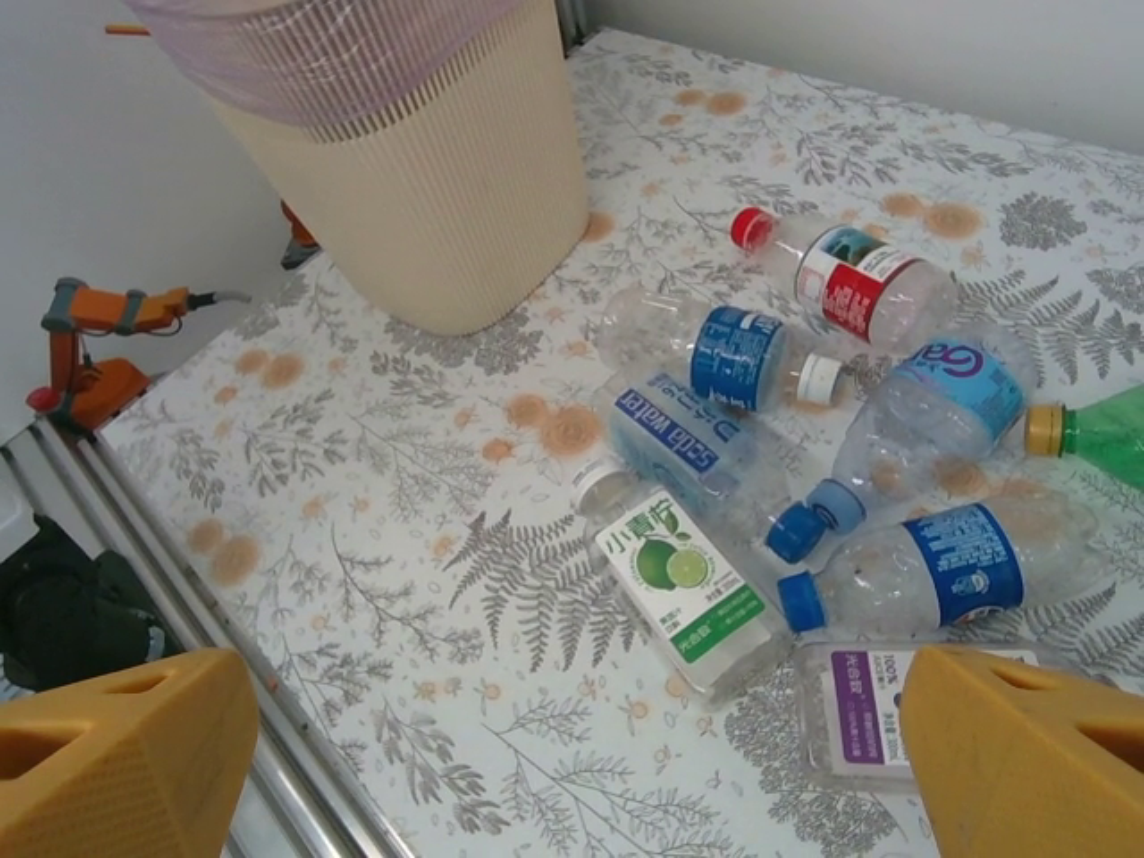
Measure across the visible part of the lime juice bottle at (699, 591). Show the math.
Real span: about 15.4 cm
Opposite edges: (599, 460), (761, 671)
Apparent span = sqrt((761 - 599)^2 + (671 - 460)^2) = 266 px
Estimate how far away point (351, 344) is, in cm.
62.3
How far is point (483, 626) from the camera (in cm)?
44.5
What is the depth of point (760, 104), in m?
0.685
